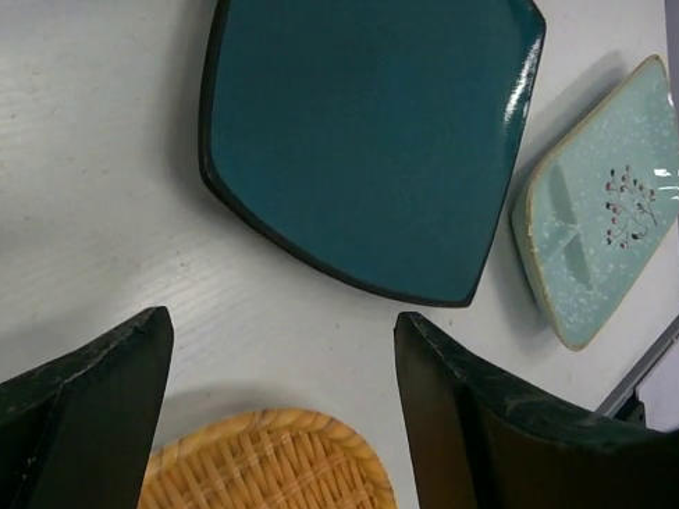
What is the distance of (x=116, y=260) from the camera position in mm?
187

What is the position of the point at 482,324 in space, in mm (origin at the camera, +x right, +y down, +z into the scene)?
(85, 42, 335)

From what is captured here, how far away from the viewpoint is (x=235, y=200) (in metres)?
0.195

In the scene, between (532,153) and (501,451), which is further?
(532,153)

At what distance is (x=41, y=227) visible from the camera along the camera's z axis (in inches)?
6.67

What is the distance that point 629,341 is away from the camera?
0.480 meters

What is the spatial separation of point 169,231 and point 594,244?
317mm

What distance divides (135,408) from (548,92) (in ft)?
1.100

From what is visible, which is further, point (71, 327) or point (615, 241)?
point (615, 241)

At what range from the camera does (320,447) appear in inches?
9.08

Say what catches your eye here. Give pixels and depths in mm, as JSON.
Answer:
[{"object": "tan woven plate", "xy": [269, 499], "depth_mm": 222}, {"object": "square plate", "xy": [366, 103], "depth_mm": 238}]

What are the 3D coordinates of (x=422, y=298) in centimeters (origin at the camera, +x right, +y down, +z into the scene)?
(3.9, 2.1, 26.6)

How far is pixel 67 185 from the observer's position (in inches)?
6.85

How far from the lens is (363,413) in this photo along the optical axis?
0.274m

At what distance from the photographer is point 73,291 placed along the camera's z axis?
17.7 centimetres

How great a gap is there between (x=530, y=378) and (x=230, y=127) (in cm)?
28.3

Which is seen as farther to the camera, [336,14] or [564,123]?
[564,123]

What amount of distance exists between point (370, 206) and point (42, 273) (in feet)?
0.442
